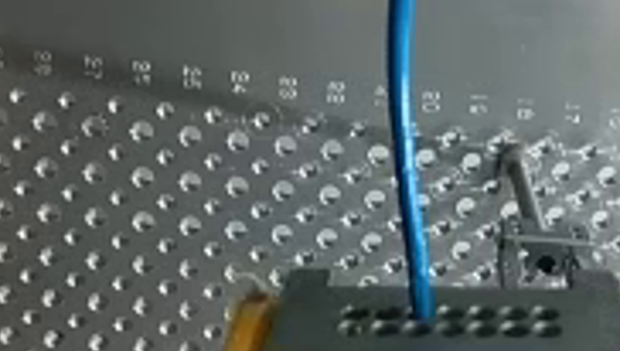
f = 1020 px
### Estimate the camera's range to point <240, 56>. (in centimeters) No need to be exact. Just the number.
46

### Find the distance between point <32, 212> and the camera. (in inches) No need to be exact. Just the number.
20

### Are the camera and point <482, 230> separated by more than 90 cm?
no

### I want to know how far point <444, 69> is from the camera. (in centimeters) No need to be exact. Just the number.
45

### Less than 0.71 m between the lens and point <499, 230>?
yes

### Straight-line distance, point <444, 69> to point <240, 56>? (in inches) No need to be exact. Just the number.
4

